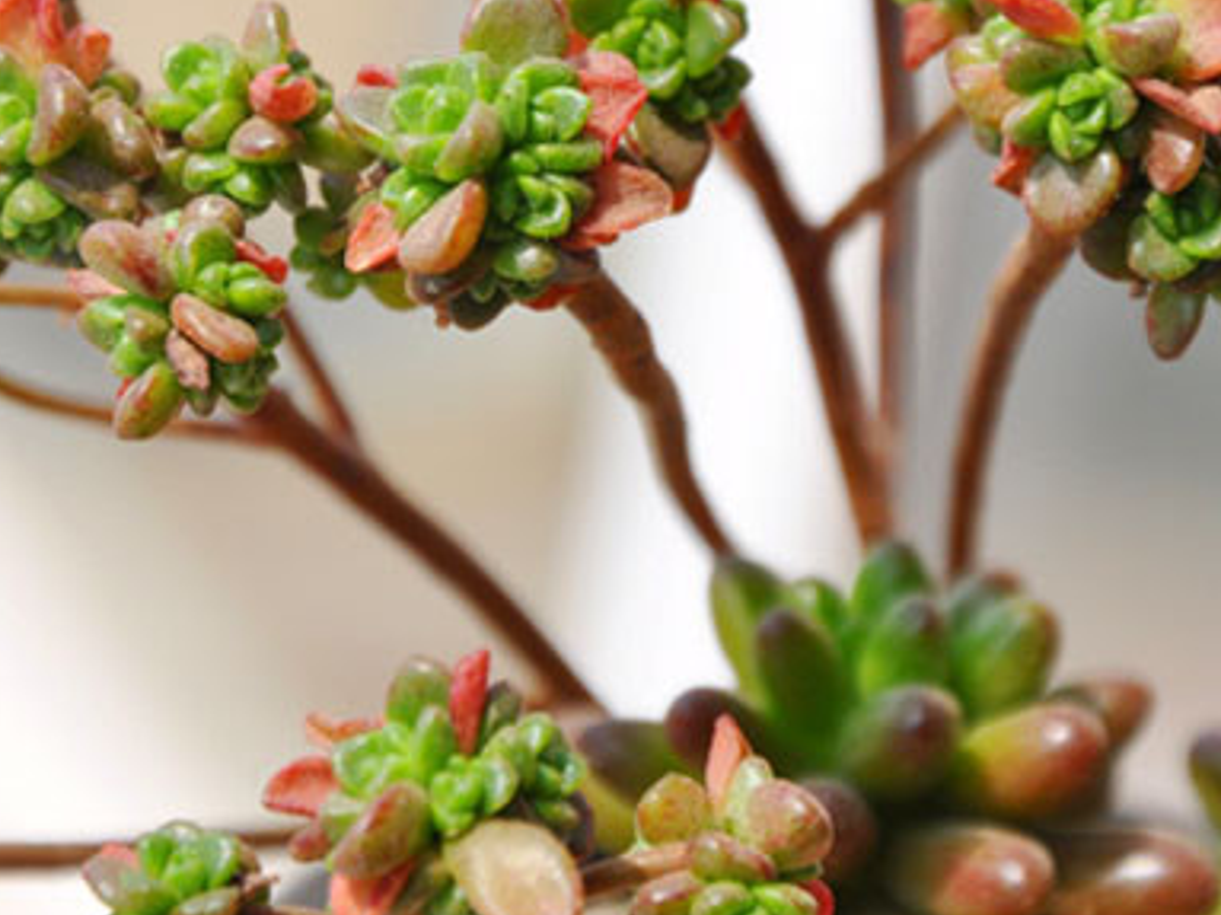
the green succulent rosette at pixel (498,161) z-depth (centimetres):
20
range to the thin stem at pixel (814,323) (centimetres):
27
distance from the thin stem at pixel (814,323) to the green succulent rosette at pixel (498,161) (centimetres):
7
